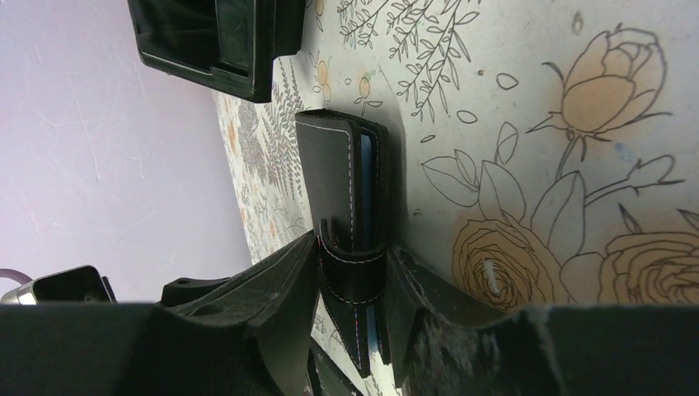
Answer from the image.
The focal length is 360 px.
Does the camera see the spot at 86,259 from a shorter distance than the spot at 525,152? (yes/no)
no
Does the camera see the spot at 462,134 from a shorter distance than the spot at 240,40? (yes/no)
yes
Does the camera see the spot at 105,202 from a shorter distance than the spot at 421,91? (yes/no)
no
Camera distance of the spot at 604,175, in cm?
~6.8 centimeters
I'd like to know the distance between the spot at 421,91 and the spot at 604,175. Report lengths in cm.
~5.8 centimeters
